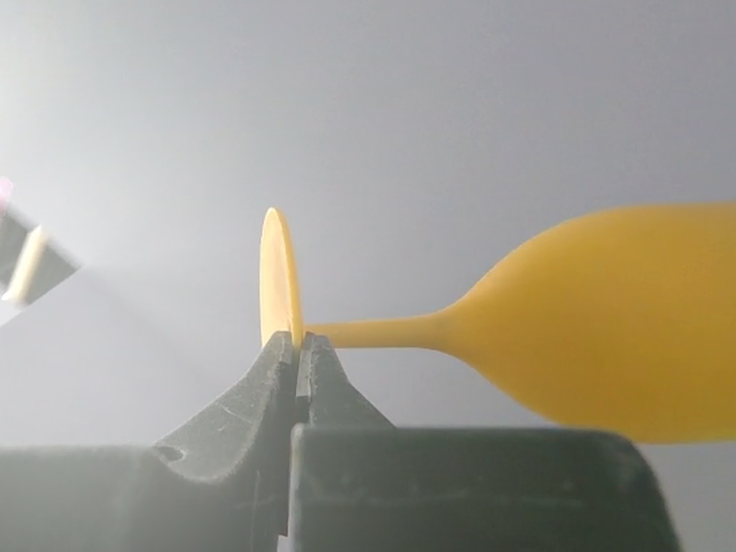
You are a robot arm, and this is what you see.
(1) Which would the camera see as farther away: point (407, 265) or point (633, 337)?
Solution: Point (407, 265).
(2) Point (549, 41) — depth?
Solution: 47.2 centimetres.
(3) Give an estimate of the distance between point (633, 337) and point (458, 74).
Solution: 39.8 centimetres.
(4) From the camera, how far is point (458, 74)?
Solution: 51.6 centimetres.
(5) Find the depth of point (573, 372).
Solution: 17.1 centimetres.
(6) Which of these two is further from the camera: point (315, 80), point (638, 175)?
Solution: Point (315, 80).
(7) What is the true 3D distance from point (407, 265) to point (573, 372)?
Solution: 47.7 centimetres.
